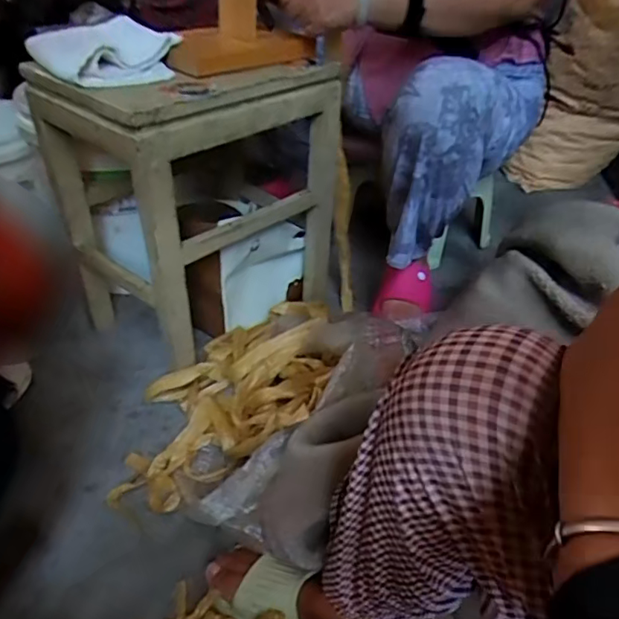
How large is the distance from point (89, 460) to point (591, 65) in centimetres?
140.6

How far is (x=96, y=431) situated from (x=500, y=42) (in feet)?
2.836

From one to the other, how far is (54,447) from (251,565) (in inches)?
12.90

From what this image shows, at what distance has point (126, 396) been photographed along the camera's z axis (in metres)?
0.864

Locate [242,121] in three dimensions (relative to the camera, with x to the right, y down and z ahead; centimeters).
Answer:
(-8.3, -23.4, 67.9)

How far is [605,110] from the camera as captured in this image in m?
1.410

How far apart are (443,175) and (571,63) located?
2.555 ft

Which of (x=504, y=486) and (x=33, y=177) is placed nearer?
(x=504, y=486)

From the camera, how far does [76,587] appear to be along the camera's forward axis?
0.650 meters

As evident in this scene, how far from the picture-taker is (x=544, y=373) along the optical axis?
0.298 m

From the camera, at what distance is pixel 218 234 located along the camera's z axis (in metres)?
0.758

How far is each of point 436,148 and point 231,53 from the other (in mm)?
317

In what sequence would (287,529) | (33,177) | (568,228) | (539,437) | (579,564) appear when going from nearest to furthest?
(579,564) < (539,437) < (287,529) < (568,228) < (33,177)

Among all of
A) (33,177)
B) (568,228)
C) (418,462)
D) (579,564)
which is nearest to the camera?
(579,564)

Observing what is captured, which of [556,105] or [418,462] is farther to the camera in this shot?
[556,105]

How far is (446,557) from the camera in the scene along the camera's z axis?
1.221 ft

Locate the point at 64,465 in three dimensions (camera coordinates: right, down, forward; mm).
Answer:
(-333, 212, 741)

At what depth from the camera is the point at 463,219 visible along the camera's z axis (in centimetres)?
138.8

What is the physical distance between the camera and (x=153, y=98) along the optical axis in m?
0.608

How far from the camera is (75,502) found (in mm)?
726

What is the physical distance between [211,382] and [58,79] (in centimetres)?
45.5

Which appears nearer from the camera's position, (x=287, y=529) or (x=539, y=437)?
(x=539, y=437)

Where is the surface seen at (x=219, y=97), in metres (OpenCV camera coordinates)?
(-0.104, -0.246, 0.634)
